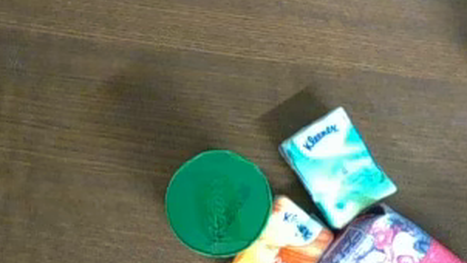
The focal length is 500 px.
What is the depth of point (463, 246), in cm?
38.6
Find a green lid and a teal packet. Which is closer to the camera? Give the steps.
Green lid: pixel (218, 195), depth ≈ 30.9 cm
Teal packet: pixel (325, 152), depth ≈ 36.1 cm
Depths: 30.9 < 36.1
Closer: green lid
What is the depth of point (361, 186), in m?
0.357
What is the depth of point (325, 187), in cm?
36.1
